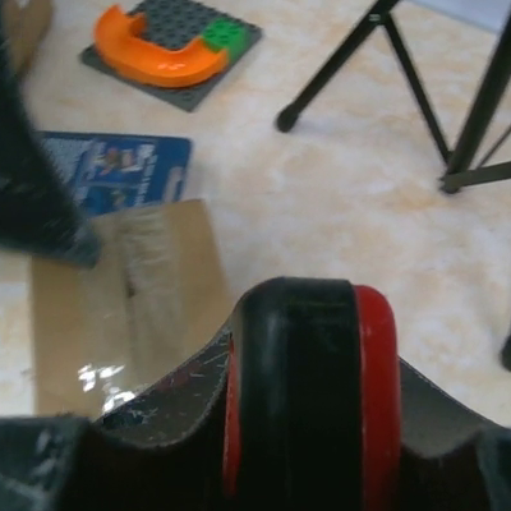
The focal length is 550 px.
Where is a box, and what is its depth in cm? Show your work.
Location: (128, 314)
Edge pixels: (32, 332), (224, 284)
Apparent size = √((224 - 32)² + (332 - 284)²) = 198 px
Real size ≈ 9.5 cm
Depth = focal length · real size / apparent size = 550 · 9.5 / 198 = 26.4 cm
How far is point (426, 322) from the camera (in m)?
0.410
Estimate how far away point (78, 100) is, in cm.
50.2
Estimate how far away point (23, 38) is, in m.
0.497
